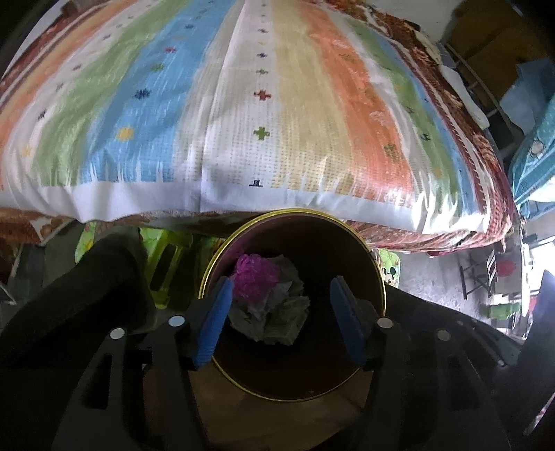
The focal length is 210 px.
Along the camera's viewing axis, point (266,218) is 24.5 cm out.
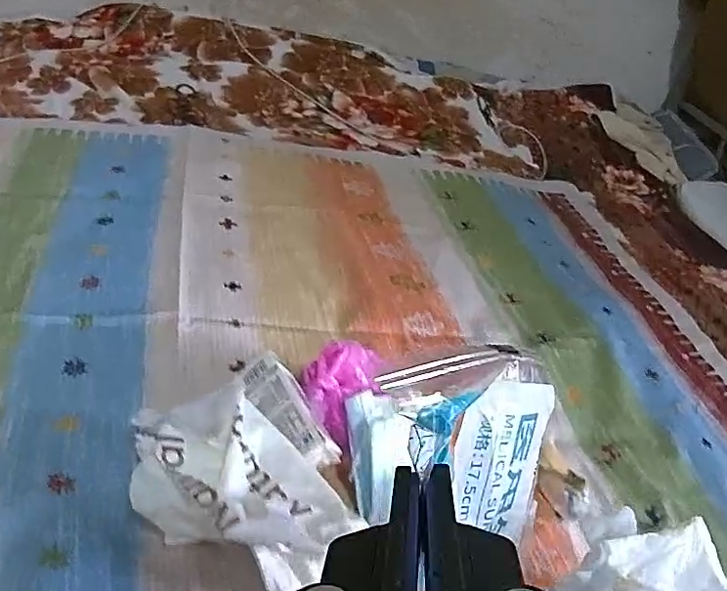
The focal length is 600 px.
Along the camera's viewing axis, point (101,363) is 46.7 cm out.
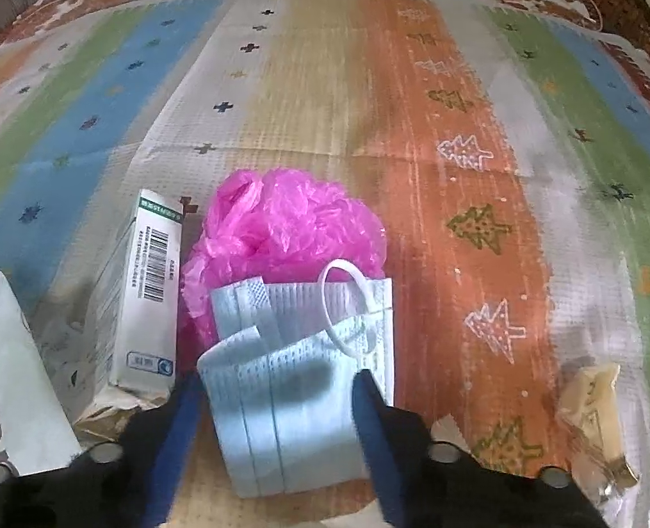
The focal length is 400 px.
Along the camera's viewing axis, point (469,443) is 16.4 cm out.
